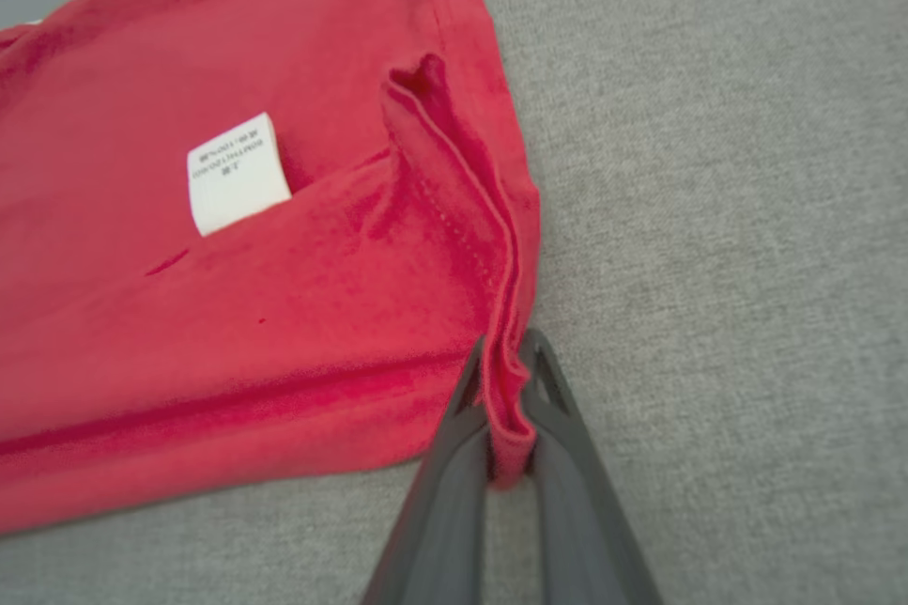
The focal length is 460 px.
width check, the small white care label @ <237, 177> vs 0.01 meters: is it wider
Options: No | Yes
Yes
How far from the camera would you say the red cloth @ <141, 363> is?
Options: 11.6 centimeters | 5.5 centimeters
11.6 centimeters
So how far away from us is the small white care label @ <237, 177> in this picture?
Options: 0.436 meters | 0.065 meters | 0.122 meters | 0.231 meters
0.122 meters
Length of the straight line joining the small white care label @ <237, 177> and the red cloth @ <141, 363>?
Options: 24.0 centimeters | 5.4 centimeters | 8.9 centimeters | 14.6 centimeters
5.4 centimeters
